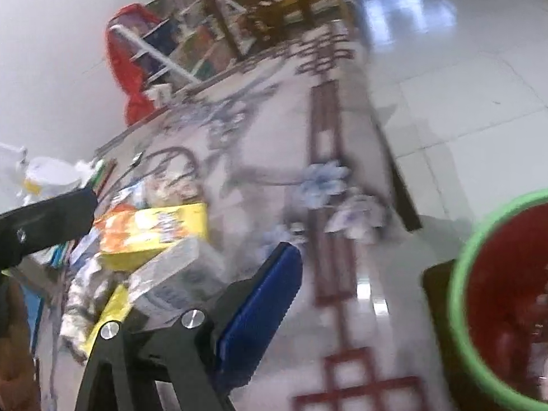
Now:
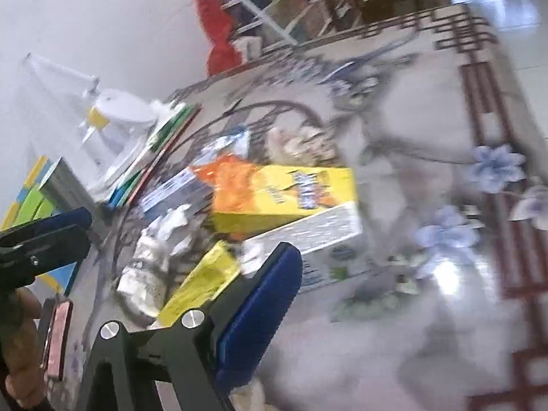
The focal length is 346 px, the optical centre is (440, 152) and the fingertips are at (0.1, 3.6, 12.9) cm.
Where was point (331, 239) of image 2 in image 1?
[177, 267]
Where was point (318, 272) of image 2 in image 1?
[182, 295]
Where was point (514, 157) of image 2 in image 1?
[338, 171]
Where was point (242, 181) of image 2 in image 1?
[120, 226]
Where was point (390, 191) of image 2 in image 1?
[239, 218]
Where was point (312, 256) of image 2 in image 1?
[170, 283]
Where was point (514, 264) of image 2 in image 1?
[326, 274]
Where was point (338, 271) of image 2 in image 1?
[197, 293]
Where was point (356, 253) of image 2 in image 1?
[203, 276]
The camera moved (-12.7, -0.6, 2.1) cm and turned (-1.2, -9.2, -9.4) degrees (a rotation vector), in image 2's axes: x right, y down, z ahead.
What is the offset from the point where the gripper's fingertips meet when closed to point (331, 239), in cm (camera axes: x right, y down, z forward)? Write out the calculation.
Match in image 1: (177, 267)
Lens distortion: too large to triangulate
Estimated depth ≈ 25.1 cm
Right of the camera ≈ -8.4 cm
Down from the camera ≈ 6.8 cm
Offset = (right, down, depth) - fingertips = (-8.4, 6.8, 25.1) - (0.1, 3.6, 12.9) = (-8.5, 3.2, 12.2) cm
Would closing now pinch that exact spot? no
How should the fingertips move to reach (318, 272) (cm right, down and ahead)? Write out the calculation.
Match in image 1: (182, 295)
Lens distortion: too large to triangulate
Estimated depth ≈ 26.4 cm
Right of the camera ≈ -10.2 cm
Down from the camera ≈ 10.1 cm
Offset = (right, down, depth) - fingertips = (-10.2, 10.1, 26.4) - (0.1, 3.6, 12.9) = (-10.3, 6.5, 13.5) cm
Would closing now pinch that exact spot? no
